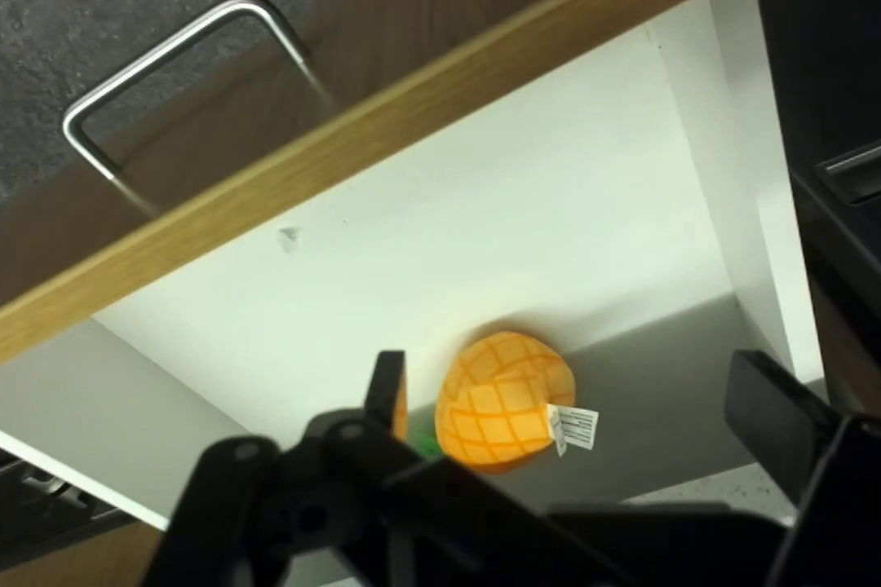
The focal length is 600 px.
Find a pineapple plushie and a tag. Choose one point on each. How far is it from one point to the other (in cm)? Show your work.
Pineapple plushie: at (510, 376), depth ≈ 36.1 cm
Tag: at (557, 434), depth ≈ 34.5 cm
Offset across the image ≈ 4.1 cm
Depth offset = 36.1 - 34.5 = 1.6 cm
Total distance = √(offset across the image² + depth offset²) = √(4.1² + 1.6²) = 4.4 cm
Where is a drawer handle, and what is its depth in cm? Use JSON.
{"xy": [78, 141], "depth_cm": 24.8}
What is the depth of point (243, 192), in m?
0.183
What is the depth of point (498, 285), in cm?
37.6
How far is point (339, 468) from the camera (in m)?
0.108
